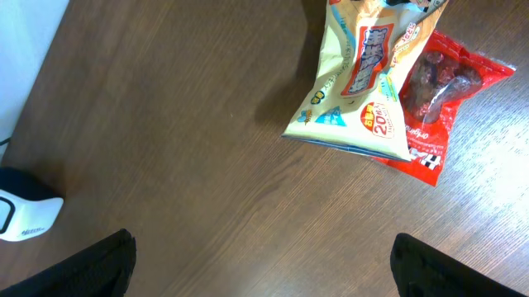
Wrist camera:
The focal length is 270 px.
(1) If you kept only the pixel columns with index above width / 2, would the part of the cream-and-yellow printed snack bag at <348, 119> still be visible?
Solution: yes
(2) With sorted(objs, key=lambda o: o.x), would the cream-and-yellow printed snack bag at <348, 119> appear after or before a detection at the image's centre column?
Solution: after
